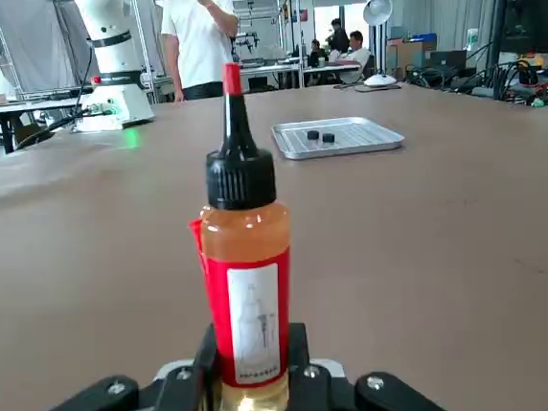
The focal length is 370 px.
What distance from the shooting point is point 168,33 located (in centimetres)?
238.9

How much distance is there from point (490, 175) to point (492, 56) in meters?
1.165

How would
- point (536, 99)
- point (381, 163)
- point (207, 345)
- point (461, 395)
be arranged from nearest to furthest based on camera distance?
point (207, 345) → point (461, 395) → point (381, 163) → point (536, 99)

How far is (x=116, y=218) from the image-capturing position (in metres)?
0.409

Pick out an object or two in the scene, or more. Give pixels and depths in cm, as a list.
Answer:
- oil bottle (245,284): 11.6 cm
- person (199,34): 228.5 cm

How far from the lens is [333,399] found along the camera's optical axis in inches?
3.80

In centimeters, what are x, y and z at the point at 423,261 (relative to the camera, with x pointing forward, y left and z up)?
(27.2, -11.1, -4.1)

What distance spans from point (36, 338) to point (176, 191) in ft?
0.885

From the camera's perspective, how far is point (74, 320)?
24.6cm

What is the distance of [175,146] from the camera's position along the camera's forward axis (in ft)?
2.479

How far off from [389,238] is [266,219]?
0.221 metres

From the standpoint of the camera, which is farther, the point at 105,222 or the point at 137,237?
the point at 105,222

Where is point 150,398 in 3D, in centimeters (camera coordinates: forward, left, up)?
(10.1, 3.4, -5.3)

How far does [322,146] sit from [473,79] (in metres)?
0.913

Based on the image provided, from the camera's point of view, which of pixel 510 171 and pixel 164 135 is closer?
pixel 510 171

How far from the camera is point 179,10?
7.548 ft

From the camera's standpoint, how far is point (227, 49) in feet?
7.780

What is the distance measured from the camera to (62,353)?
21.7 centimetres
